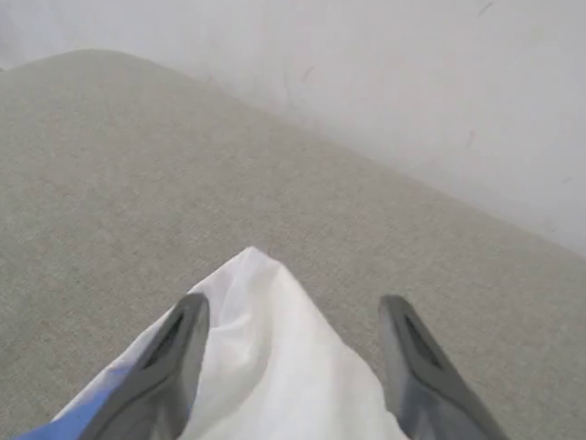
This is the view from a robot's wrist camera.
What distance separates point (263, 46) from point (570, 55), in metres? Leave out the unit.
0.383
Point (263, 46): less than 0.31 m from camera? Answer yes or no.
No
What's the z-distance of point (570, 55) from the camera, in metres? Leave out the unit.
0.421
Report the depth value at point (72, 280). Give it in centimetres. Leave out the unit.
33.5
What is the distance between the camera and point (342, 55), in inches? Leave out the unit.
22.8
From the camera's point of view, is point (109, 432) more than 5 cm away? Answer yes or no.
Yes
